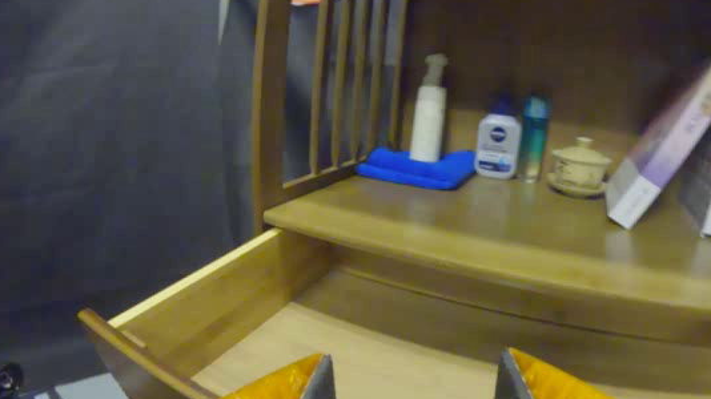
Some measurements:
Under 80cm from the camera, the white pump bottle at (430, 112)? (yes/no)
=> Yes.
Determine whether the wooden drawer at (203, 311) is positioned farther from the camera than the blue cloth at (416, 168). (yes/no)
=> No.
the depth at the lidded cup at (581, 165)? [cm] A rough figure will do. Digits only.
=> 49
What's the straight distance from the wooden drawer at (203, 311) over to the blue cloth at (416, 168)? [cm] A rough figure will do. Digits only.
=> 34
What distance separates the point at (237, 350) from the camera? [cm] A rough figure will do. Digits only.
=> 38
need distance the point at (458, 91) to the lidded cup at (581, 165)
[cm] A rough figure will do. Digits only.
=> 24
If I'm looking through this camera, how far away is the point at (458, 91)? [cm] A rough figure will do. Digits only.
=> 63
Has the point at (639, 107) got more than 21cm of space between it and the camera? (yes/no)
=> Yes.
